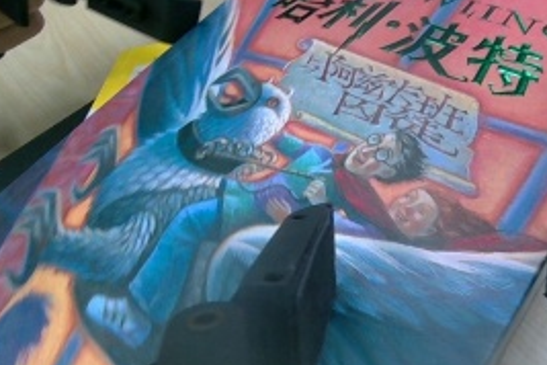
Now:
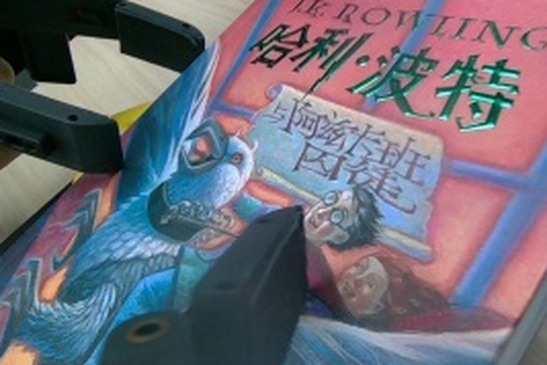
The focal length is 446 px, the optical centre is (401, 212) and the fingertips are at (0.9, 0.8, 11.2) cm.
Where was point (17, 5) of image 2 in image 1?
out of view
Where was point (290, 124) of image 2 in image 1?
[325, 74]
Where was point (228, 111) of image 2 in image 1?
[257, 60]
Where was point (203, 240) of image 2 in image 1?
[246, 174]
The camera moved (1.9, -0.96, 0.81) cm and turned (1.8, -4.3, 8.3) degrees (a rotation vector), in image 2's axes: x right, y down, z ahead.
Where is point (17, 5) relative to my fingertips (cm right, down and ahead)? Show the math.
Match in image 1: out of view, so can't triangulate
Depth by eye ≈ 18.1 cm
Right of the camera ≈ -15.7 cm
Down from the camera ≈ -8.5 cm
Offset = (right, down, depth) − fingertips = (-15.7, -8.5, 18.1) − (0.9, 0.8, 11.2) = (-16.6, -9.3, 6.9) cm
Between the fingers? no
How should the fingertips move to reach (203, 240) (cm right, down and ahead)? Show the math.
Match in image 1: (246, 174)
Lens distortion: small
Without the rotation = (246, 174) rotated by (-1.8, 4.3, -8.3) degrees = (280, 209)
Parallax in x = 280 − 203 = 77 px
Pixels from centre = 280 − 401 = -121 px
Depth = (focal length × move right − pixels from centre × move ahead) ÷ parallax = (446 × 1.9 − (-121) × 0.81) ÷ 77 = (847.4 − (-98.01)) ÷ 77 = 945.41 ÷ 77 = 12.3 cm
Right of the camera = (x − centre x) × depth ÷ focal length = (203 − 401) × 12.3 ÷ 446 = -5.5 cm
Down from the camera = (y − centre y) × depth ÷ focal length = (240 − 212) × 12.3 ÷ 446 = 0.8 cm
Offset = (right, down, depth) − fingertips = (-5.5, 0.8, 12.3) − (0.9, 0.8, 11.2) = (-6.4, 0.0, 1.1) cm
Between the fingers? no
